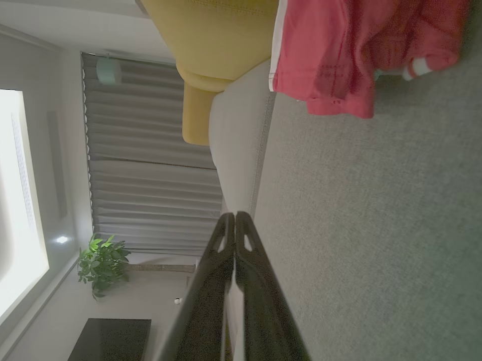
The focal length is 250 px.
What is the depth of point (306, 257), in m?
0.24
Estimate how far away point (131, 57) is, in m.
3.30
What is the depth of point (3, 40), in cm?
225.3
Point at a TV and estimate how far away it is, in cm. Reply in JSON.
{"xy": [112, 340], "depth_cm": 271.4}
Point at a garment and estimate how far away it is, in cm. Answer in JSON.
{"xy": [342, 39], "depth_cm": 12.5}
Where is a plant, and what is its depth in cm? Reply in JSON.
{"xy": [103, 261], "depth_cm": 351.5}
